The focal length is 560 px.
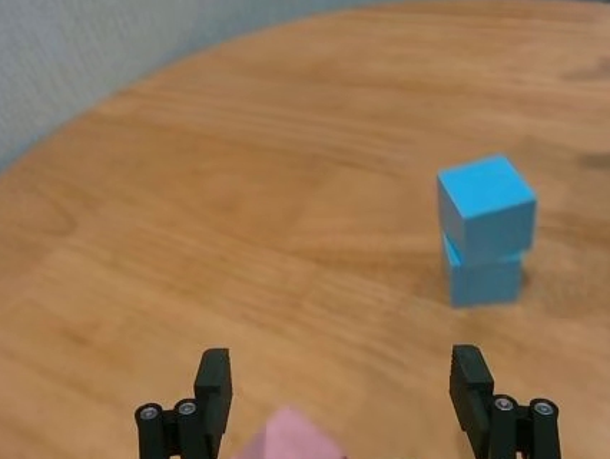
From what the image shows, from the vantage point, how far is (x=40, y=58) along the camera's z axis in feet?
1.39

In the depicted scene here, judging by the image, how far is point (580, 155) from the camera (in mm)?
311

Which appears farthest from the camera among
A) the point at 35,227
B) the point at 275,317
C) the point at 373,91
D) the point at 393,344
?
the point at 373,91

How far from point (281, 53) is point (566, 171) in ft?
0.83

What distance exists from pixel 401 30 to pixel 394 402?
319 millimetres

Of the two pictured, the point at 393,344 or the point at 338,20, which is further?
the point at 338,20

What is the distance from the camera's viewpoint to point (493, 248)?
23.1 centimetres

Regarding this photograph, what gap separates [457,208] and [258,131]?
7.99 inches

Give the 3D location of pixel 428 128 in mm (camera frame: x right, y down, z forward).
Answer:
(79, -64, 355)

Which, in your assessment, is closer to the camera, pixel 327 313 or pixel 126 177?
pixel 327 313

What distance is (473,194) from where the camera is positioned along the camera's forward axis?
0.22 m

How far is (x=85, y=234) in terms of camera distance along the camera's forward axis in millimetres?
352

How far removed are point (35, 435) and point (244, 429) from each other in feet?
0.33

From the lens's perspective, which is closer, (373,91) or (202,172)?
(202,172)

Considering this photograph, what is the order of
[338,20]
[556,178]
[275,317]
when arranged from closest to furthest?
1. [275,317]
2. [556,178]
3. [338,20]

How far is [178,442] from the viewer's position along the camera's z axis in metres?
0.14

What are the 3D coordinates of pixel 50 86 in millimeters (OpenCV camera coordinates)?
(-200, -113, 438)

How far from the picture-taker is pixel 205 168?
0.37 metres

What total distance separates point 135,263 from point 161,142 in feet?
0.39

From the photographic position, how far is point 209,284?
30.1cm

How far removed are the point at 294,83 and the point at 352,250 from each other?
18.0 cm

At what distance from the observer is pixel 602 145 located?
313 millimetres

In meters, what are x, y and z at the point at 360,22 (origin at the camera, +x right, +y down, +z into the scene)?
(0.047, -0.177, 0.474)
